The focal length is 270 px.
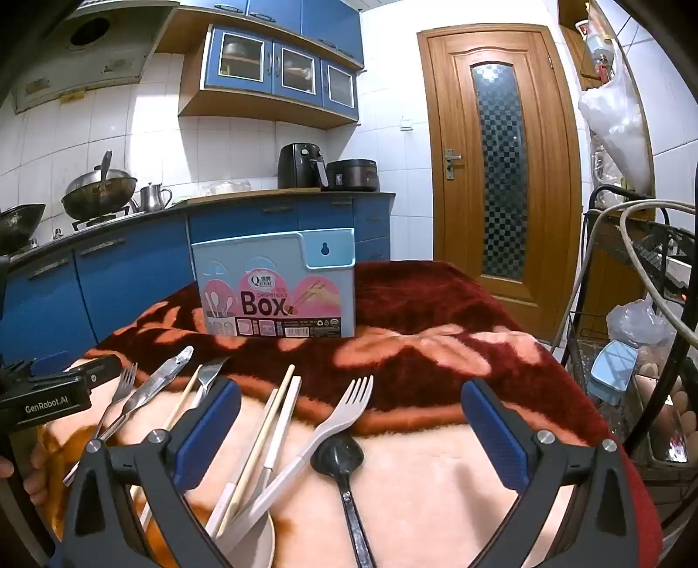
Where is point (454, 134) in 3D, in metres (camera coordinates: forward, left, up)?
(1.201, -0.589, 0.943)

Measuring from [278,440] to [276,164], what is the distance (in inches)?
64.10

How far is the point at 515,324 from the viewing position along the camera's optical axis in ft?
0.944

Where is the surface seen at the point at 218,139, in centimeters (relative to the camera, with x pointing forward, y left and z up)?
(109.3, 68.9, 86.3)

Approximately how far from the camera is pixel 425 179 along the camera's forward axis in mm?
1414

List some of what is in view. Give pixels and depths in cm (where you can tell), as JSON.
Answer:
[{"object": "wire rack", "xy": [584, 282]}, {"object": "wooden door", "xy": [502, 175], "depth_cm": 114.2}, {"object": "pale blue utensil box", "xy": [279, 284], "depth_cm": 26.8}, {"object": "white fork", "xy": [336, 420], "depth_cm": 15.5}, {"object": "black spoon", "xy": [338, 455], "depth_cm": 12.7}]

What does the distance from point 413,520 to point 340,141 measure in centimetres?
197.9

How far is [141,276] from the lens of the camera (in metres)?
0.596

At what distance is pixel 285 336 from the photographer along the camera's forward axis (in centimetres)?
28.6

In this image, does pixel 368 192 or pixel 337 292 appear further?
pixel 368 192

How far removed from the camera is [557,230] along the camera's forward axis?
1.040m

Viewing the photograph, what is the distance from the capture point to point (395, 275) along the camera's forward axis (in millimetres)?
482

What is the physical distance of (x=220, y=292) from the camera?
0.278 meters

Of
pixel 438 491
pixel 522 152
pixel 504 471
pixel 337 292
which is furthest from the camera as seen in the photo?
pixel 522 152

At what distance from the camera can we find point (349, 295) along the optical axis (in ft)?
0.914

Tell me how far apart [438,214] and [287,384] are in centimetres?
148.3

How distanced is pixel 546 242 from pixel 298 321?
1406mm

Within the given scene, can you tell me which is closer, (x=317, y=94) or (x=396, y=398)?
(x=396, y=398)
